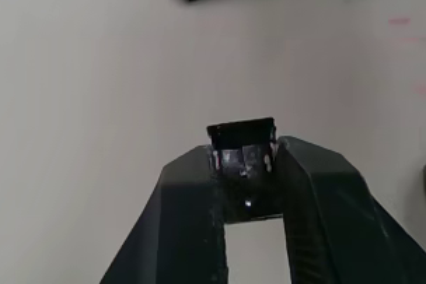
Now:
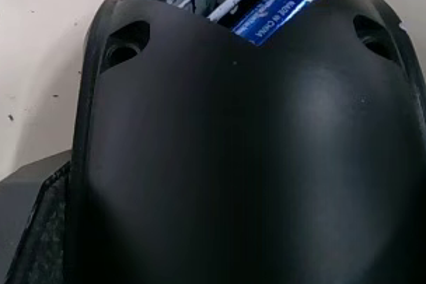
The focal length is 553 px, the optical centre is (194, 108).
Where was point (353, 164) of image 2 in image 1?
out of view
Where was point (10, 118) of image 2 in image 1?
hidden
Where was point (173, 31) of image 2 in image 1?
out of view
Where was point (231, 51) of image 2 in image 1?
out of view
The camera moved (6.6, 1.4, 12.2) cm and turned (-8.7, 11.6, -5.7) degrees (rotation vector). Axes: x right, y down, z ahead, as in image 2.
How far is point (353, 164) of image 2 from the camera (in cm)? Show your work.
In image 1: out of view, so can't triangulate
Estimated depth ≈ 8.0 cm
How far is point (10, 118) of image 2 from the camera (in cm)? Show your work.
In image 1: hidden, so can't triangulate
Estimated depth ≈ 11.5 cm
